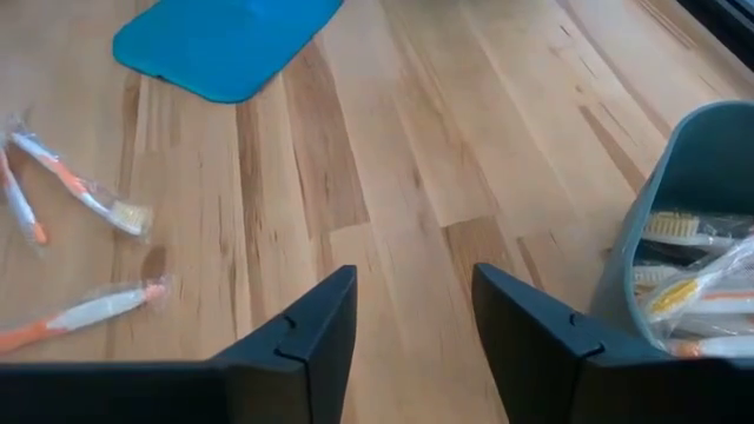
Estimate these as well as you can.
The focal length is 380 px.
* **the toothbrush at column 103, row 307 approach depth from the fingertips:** 11.3 cm
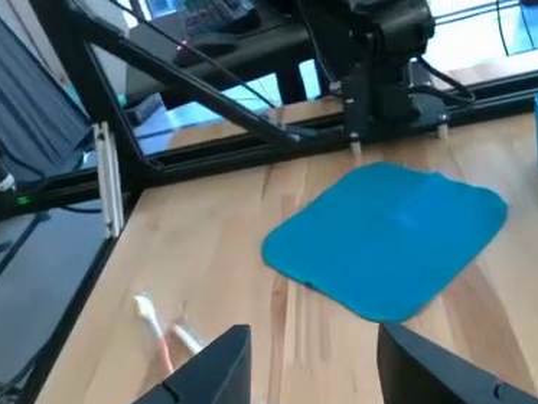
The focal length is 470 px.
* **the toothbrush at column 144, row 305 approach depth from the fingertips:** 31.4 cm
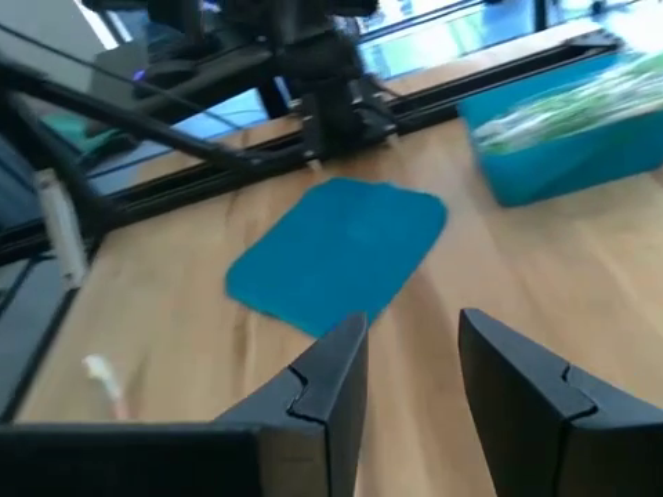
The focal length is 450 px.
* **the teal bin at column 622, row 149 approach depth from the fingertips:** 31.1 cm
